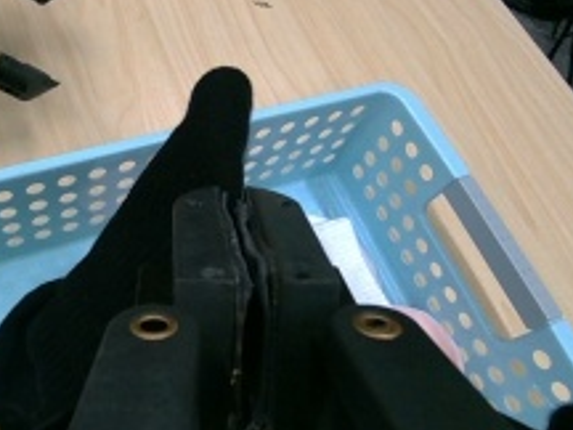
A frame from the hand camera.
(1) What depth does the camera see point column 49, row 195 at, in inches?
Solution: About 10.3 inches
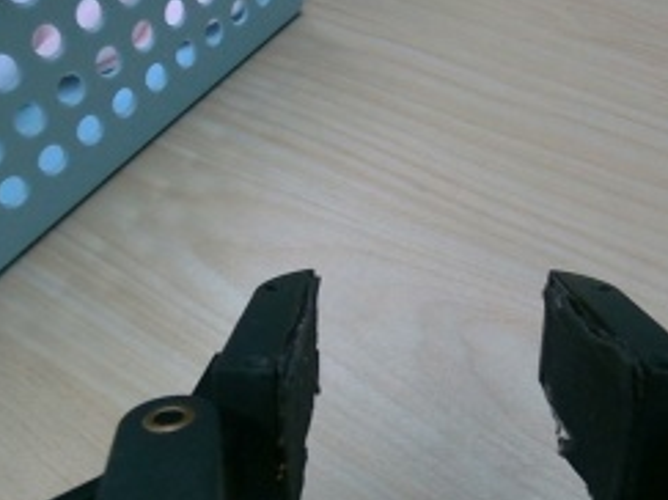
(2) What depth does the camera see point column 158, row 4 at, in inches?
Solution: About 7.7 inches
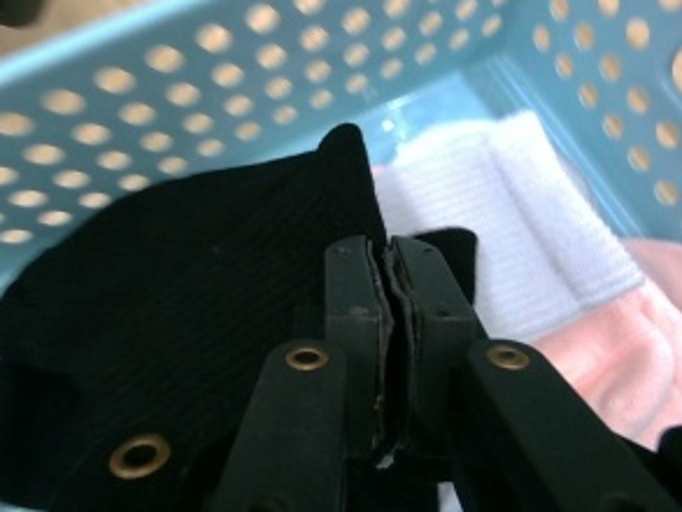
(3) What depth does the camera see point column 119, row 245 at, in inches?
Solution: About 7.1 inches
